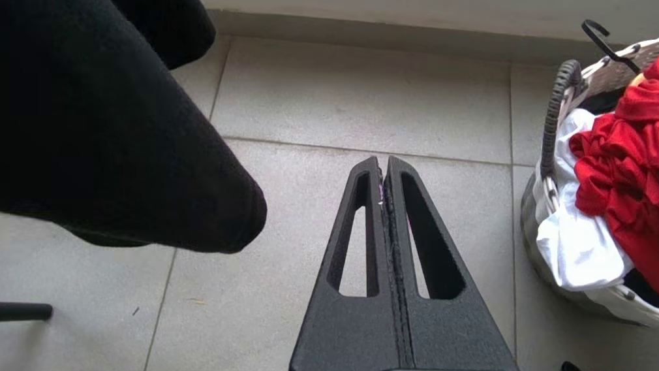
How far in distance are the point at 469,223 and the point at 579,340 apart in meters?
0.272

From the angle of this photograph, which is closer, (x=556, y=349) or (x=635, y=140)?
(x=635, y=140)

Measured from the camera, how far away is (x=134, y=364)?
75.6cm

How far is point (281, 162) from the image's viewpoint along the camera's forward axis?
34.17 inches

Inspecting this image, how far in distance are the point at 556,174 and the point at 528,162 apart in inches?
16.16

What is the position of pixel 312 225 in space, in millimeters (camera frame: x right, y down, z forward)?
(-29, 75, 818)

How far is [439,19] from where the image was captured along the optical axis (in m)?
0.839

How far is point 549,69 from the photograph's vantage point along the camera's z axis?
89.4cm

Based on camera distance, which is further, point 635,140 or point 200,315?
point 200,315

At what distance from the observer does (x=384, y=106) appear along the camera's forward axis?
0.898 meters

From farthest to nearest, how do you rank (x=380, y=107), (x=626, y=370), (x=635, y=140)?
(x=380, y=107)
(x=626, y=370)
(x=635, y=140)

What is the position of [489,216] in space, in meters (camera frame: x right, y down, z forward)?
(0.310, 0.059, 0.809)

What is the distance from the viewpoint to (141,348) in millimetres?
764

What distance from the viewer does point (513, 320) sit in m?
0.736

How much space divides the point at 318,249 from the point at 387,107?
0.331 metres

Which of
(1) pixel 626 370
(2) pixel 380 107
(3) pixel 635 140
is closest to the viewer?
(3) pixel 635 140

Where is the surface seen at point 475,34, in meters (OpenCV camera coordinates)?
(0.301, -0.309, 0.862)

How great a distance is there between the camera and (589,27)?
0.529 metres

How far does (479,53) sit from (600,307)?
58.2 cm

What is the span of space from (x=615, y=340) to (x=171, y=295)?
79.1cm

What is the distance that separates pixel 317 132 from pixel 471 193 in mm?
333

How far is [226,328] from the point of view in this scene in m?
0.766

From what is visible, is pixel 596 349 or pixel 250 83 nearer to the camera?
pixel 596 349
